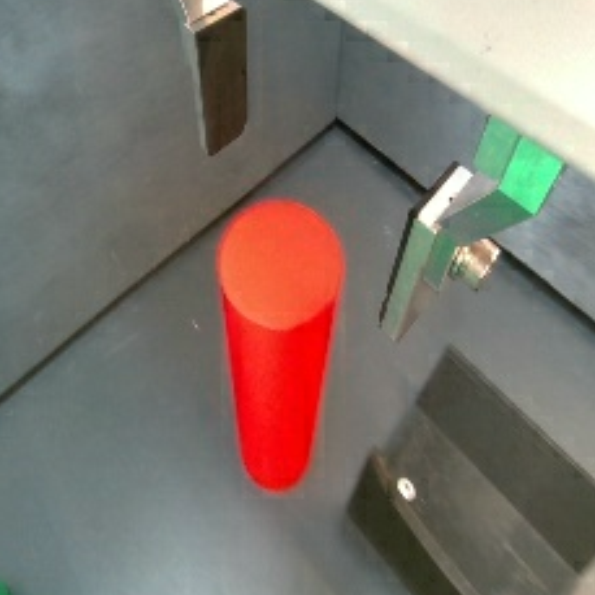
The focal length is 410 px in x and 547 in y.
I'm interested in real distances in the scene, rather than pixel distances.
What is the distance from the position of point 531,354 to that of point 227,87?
0.962 ft

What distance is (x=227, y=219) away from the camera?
37.4cm

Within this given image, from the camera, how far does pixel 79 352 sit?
0.304 metres

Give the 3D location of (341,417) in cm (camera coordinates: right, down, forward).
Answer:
(3.1, 6.4, 29.3)

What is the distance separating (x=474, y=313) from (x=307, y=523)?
188 mm

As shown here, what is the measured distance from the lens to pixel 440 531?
0.256 m

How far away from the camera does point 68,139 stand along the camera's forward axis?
11.51 inches

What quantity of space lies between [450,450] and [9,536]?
28.8cm

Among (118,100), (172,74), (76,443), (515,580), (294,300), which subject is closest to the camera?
(294,300)

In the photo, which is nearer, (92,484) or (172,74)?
(92,484)

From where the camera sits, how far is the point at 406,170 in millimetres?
406

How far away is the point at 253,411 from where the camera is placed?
198 mm

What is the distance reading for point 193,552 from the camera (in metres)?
0.247

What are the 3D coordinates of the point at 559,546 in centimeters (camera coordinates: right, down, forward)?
(15.9, 11.3, 25.4)

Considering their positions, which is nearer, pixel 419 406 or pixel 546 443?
pixel 546 443

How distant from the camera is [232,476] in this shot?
27.0cm

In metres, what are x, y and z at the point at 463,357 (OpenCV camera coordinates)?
(0.112, 0.030, 0.280)

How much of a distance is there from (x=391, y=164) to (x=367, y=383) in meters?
0.193

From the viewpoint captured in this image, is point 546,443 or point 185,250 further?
point 185,250

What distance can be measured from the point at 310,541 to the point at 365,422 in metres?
0.073

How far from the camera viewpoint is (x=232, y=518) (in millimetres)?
258

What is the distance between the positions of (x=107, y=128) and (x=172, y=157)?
0.053 meters

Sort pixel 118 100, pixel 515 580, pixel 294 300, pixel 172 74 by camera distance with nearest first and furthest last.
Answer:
pixel 294 300
pixel 515 580
pixel 118 100
pixel 172 74
